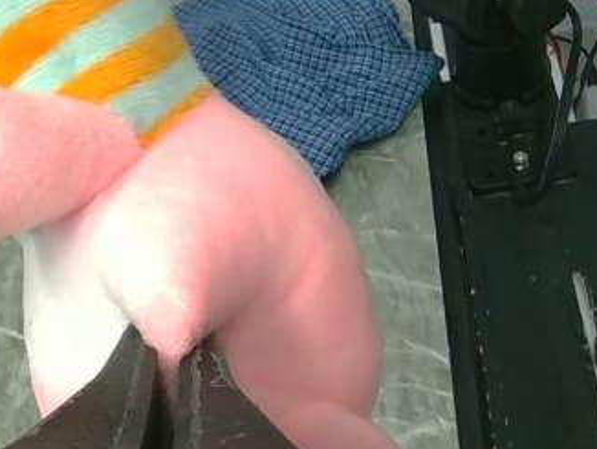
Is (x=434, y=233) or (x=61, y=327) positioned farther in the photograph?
(x=434, y=233)

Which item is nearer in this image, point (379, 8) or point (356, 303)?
point (356, 303)

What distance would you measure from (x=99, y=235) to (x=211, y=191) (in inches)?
0.96

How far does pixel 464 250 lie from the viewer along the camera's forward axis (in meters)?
0.500

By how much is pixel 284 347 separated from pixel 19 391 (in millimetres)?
432

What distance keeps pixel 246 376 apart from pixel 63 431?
0.063 meters

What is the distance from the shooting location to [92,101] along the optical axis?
14.5cm

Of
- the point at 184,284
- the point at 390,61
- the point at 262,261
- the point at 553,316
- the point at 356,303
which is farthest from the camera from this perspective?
the point at 390,61

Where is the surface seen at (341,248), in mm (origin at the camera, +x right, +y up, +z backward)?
(9, -6, -166)

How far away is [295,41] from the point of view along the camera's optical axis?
22.66 inches

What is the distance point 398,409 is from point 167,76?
0.332 m

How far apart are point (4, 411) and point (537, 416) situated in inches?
14.36

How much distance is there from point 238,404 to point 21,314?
20.18 inches

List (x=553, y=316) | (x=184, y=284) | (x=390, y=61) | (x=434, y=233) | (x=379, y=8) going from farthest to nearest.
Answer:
(x=379, y=8), (x=390, y=61), (x=434, y=233), (x=553, y=316), (x=184, y=284)

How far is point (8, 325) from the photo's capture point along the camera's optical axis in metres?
0.555

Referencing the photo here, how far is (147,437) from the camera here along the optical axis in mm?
84

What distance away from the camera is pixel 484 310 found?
0.468 meters

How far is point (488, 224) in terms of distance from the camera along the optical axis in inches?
19.88

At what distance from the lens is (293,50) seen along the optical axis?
1.892ft

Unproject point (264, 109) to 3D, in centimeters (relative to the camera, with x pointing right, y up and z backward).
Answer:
(-2.8, 9.0, -57.1)

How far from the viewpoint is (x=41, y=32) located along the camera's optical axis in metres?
0.143

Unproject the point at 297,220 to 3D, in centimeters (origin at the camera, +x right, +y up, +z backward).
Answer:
(-0.1, 0.1, -15.7)

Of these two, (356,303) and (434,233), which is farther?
(434,233)
